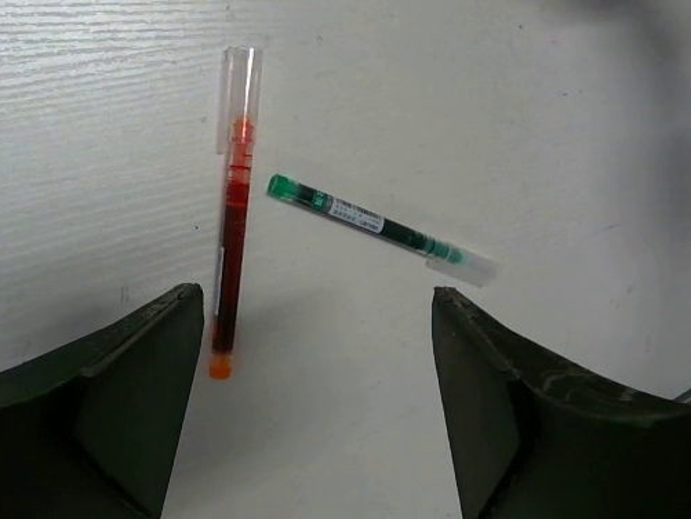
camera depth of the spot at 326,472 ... 27.9 centimetres
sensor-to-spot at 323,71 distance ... 24.2 centimetres
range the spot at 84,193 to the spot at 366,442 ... 18.5 centimetres
